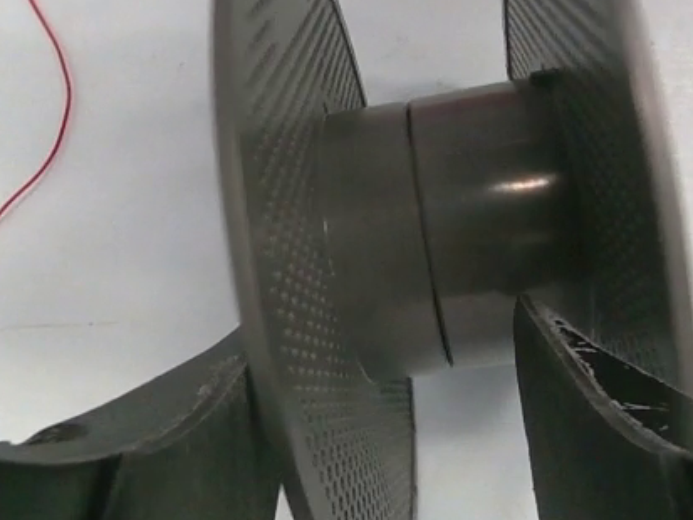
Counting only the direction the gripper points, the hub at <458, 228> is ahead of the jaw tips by 1.8 centimeters.
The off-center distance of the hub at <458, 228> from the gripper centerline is 1.3 centimeters to the right.
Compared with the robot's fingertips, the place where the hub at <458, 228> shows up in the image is higher.
